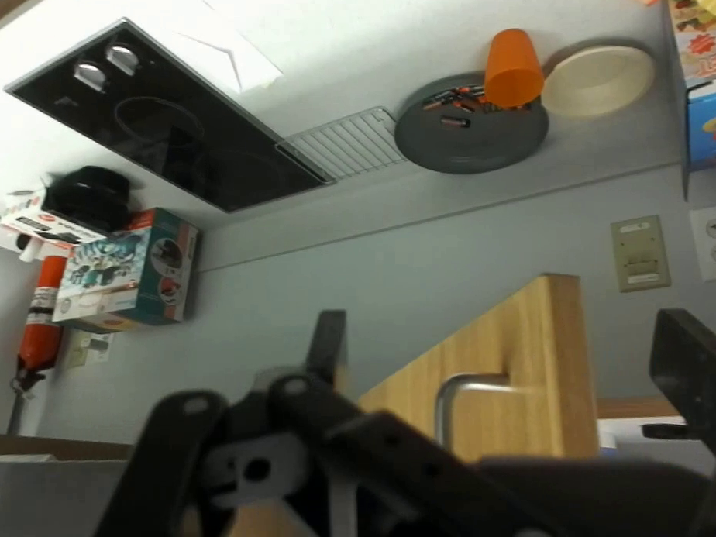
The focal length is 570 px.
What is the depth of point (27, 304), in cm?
161.1
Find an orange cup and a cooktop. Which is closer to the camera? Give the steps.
Orange cup: at (514, 68), depth ≈ 73.3 cm
Cooktop: at (170, 126), depth ≈ 99.7 cm
Depths: 73.3 < 99.7
Closer to the camera: orange cup
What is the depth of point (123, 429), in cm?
133.3
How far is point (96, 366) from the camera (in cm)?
146.7
